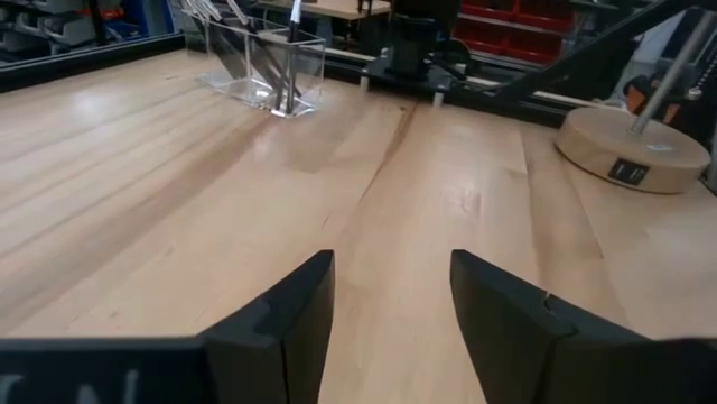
[request] From where the camera stands, is pixel <400, 92> or pixel <497, 220> closer?
A: pixel <400, 92> B: pixel <497, 220>
[reply] B
[request] From the camera's viewpoint, is pixel <508, 38> closer in than pixel <575, 218>?
A: Yes B: No
[reply] B
[request] What's the distance to pixel <127, 127> from the camera position?
A: 17 cm B: 8 cm C: 4 cm D: 34 cm
[reply] D
[request] Let me know the depth of pixel <52, 282>.
A: 72 cm B: 46 cm C: 19 cm D: 29 cm
[reply] C
[request] Tell me how far into the scene pixel <300, 365> sits, measured from the camera.
A: 7 cm B: 10 cm C: 14 cm
[reply] A
